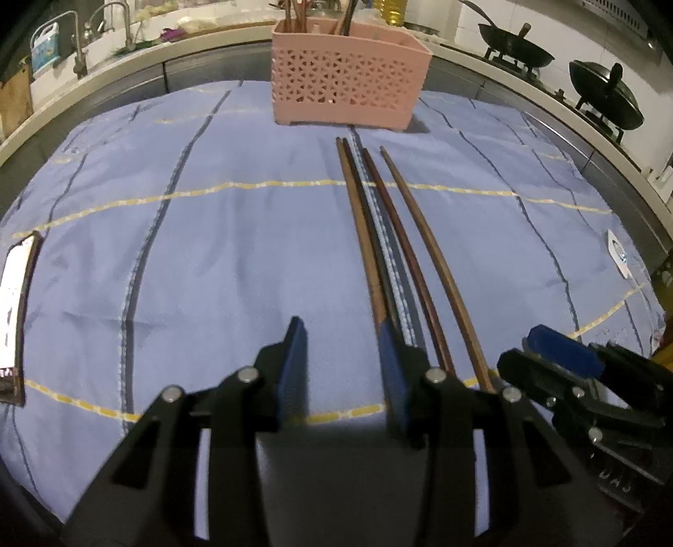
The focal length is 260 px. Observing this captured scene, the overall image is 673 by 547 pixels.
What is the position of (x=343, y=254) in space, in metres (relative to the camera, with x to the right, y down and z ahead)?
(0.002, -0.007, 0.154)

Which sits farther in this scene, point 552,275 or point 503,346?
point 552,275

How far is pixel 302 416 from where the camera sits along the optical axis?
10.3 centimetres

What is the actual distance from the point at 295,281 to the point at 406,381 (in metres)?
0.083

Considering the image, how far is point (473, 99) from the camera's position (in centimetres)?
57.4

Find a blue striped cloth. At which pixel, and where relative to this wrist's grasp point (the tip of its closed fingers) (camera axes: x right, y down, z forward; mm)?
[210,252], offset (-77, -43, 9)

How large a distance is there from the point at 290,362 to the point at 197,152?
0.207 metres

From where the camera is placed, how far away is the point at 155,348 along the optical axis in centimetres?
10.4

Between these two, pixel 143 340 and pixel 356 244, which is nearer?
pixel 143 340

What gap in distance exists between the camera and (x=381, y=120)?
0.810 feet

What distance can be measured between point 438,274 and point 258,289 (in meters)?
0.108

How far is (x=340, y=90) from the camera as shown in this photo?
21.4 cm

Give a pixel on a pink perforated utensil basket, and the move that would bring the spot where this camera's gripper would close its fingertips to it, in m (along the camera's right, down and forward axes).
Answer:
[349,88], offset (0.009, -0.210, 0.083)

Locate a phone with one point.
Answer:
(17, 303)

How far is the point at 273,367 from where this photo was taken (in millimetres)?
81

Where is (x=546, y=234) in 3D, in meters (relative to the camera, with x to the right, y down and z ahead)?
(0.206, -0.032, 0.199)

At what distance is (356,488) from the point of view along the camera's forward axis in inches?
3.40

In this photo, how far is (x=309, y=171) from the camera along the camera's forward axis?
194mm

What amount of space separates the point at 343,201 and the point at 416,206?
2.16 inches
